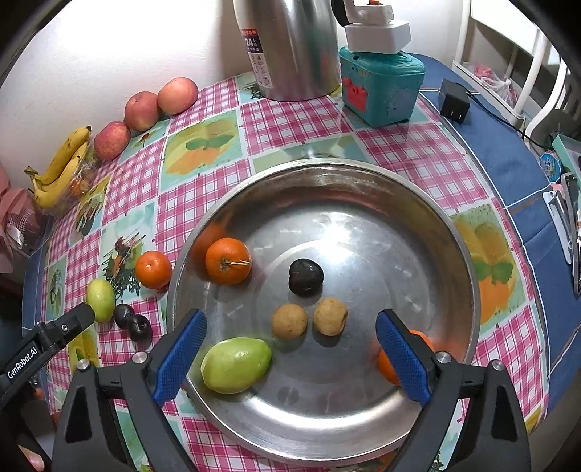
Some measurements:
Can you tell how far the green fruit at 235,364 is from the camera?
The green fruit at 235,364 sits about 12.9 cm away.

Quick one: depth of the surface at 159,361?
The camera is 6.6 cm from the surface at 159,361.

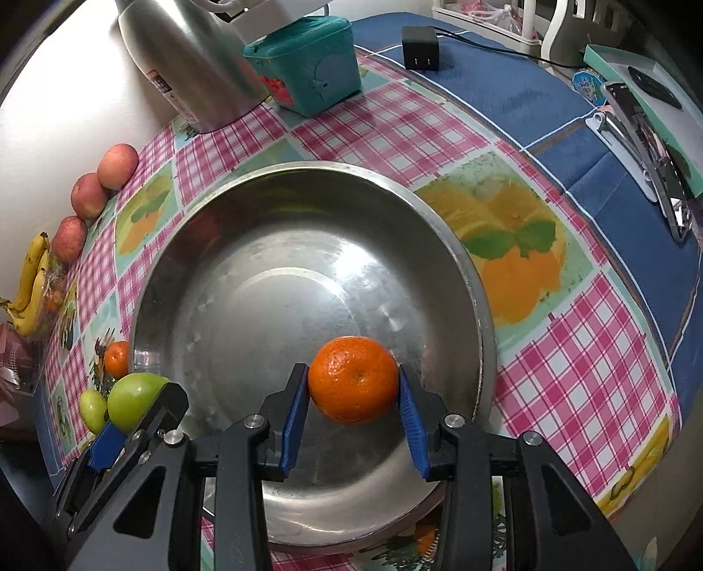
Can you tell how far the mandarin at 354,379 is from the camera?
The mandarin at 354,379 sits about 10.0 cm away.

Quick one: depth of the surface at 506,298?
The camera is 13.7 cm from the surface at 506,298.

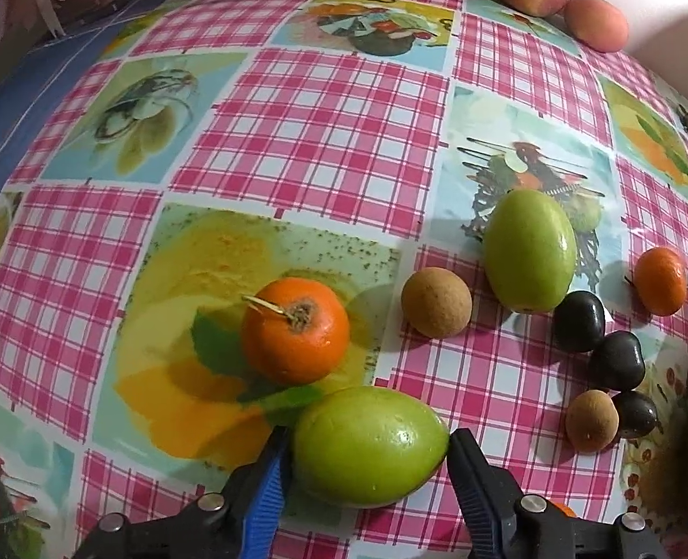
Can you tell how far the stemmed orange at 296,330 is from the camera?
The stemmed orange at 296,330 sits about 10.4 cm away.

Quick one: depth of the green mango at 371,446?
The camera is 8.9 cm from the green mango at 371,446.

